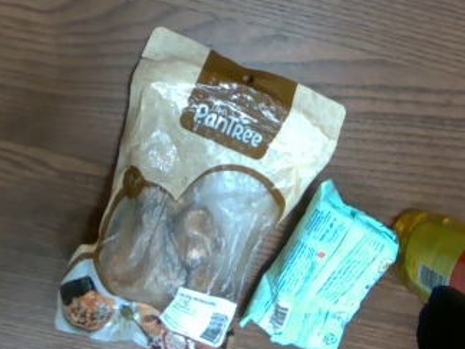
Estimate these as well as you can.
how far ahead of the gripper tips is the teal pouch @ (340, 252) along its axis Roughly 199 mm ahead of the tips.
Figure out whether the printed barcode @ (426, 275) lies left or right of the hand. Right, no doubt.
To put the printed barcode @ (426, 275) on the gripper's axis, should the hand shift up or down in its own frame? You'd move down.
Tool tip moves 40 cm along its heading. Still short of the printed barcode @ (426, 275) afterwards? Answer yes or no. no
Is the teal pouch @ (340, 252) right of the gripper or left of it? That's right.
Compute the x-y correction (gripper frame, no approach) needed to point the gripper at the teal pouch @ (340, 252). Go 126 mm right and 144 mm down.
